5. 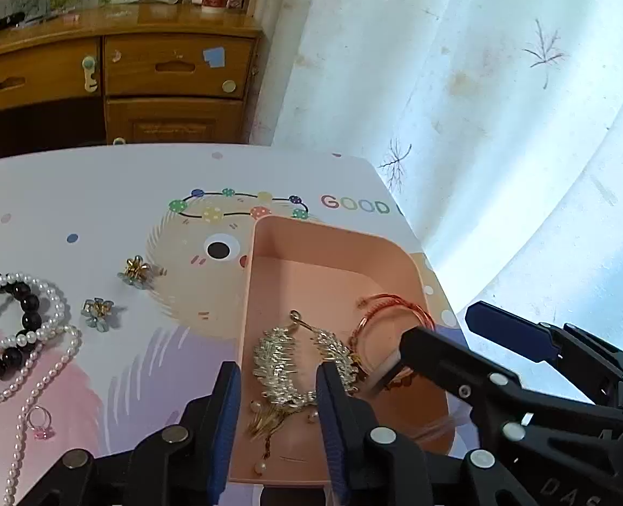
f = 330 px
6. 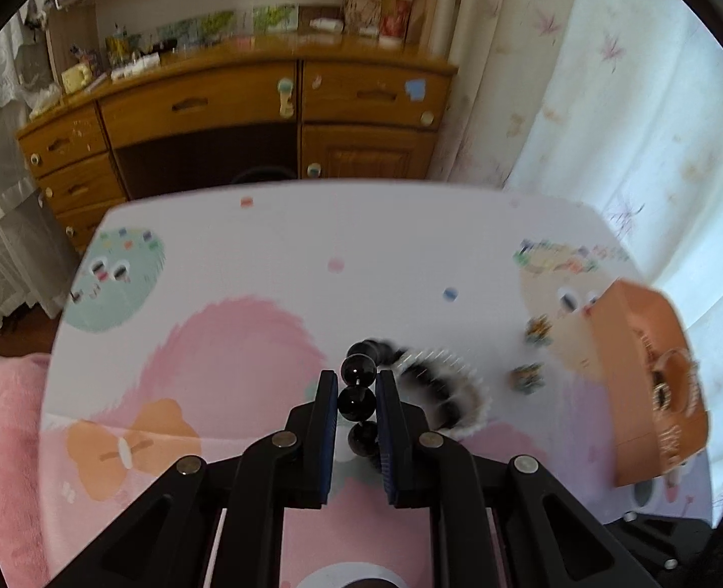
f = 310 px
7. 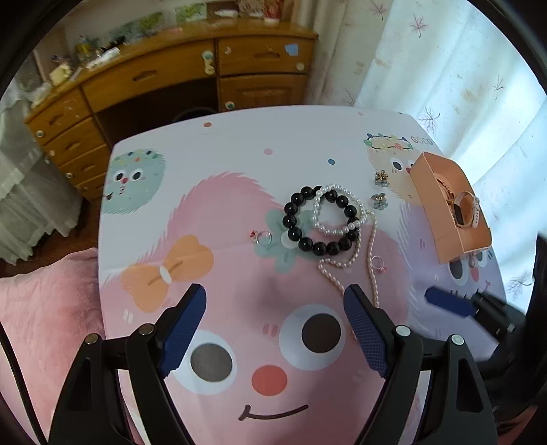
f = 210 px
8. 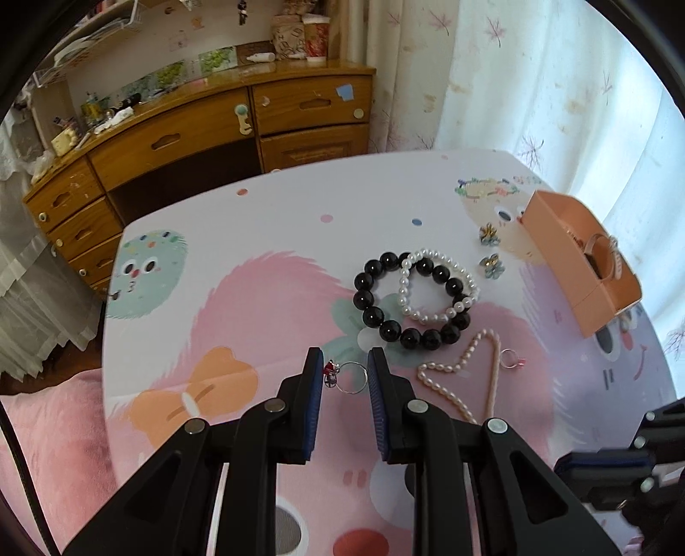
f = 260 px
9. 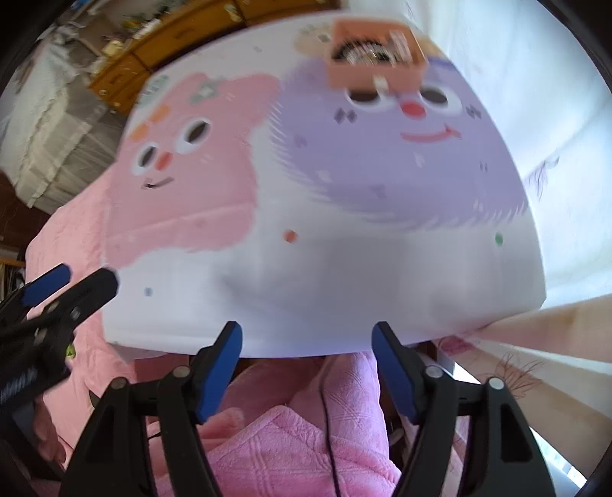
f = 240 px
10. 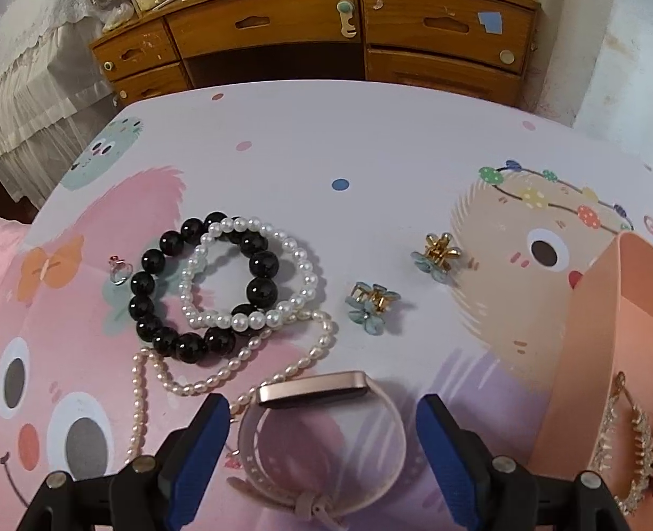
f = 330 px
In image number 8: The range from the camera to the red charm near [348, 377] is 16.9 cm.
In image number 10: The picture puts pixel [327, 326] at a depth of 14.8 cm.
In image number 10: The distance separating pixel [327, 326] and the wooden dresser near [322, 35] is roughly 69.5 cm.
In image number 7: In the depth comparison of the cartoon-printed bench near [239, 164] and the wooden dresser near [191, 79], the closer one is the cartoon-printed bench.
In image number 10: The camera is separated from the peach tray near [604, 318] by 9.7 cm.
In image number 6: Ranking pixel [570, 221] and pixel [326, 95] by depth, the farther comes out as pixel [326, 95].
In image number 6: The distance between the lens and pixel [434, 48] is 63.1 cm.
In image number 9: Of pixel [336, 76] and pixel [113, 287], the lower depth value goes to pixel [113, 287].
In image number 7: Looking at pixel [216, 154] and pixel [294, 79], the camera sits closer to pixel [216, 154].
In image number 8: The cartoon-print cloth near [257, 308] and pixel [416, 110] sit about 58.2 cm from each other.
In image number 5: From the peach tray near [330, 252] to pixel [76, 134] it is 76.7 cm.
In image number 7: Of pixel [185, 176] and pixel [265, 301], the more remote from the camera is pixel [185, 176].
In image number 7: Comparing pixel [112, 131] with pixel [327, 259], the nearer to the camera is pixel [327, 259].
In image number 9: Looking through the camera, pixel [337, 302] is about 21.9 cm away.
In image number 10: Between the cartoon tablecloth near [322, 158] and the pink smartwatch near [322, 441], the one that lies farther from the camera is the cartoon tablecloth.
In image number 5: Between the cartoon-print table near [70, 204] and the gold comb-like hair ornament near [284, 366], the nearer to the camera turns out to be the gold comb-like hair ornament.
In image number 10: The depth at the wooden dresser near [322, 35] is 58.8 cm.
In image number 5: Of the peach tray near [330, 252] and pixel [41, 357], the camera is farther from the peach tray near [330, 252].
